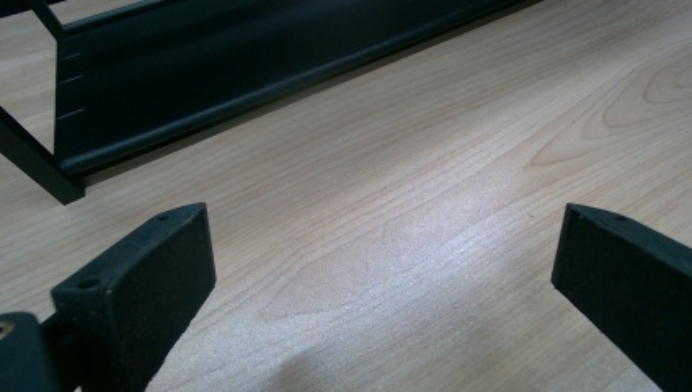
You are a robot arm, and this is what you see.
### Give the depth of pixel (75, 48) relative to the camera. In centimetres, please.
29.0 centimeters

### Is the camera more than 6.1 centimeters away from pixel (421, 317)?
yes

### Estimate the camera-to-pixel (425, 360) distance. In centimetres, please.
12.5 centimeters

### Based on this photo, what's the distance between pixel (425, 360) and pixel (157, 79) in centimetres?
24.0 centimeters

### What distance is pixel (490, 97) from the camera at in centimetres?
21.6 centimeters

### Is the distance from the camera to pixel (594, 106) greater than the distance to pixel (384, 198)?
yes

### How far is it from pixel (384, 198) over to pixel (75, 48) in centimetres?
29.5 centimeters

